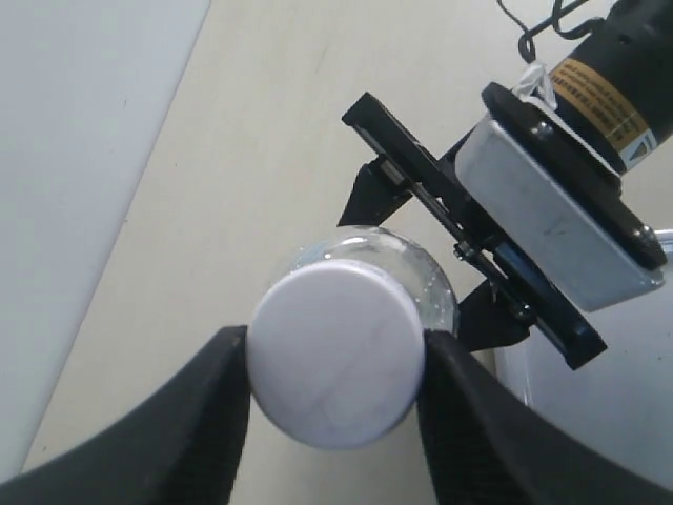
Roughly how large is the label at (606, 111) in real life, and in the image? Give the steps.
Physical size: about 5.3 cm
Endpoints: (561, 62), (647, 155)
Size in the image = sqrt((647 - 561)^2 + (155 - 62)^2) = 127 px
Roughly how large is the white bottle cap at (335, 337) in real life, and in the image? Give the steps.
Physical size: about 3.7 cm
Endpoints: (335, 260), (335, 448)
Size in the image = 448 - 260 = 188 px
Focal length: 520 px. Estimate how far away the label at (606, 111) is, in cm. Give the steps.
Distance = focal length * physical size / size in the image = 520 * 5.3 / 127 = 21.7 cm
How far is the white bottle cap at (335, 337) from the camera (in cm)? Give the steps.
Distance = focal length * physical size / size in the image = 520 * 3.7 / 188 = 10.2 cm
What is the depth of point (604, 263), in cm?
15.7
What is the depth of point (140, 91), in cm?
44.9
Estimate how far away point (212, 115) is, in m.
0.460
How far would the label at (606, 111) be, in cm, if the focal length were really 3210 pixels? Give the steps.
Distance = focal length * physical size / size in the image = 3210 * 5.3 / 127 = 134.0 cm
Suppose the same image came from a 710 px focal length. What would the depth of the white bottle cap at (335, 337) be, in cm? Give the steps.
Distance = focal length * physical size / size in the image = 710 * 3.7 / 188 = 14.0 cm
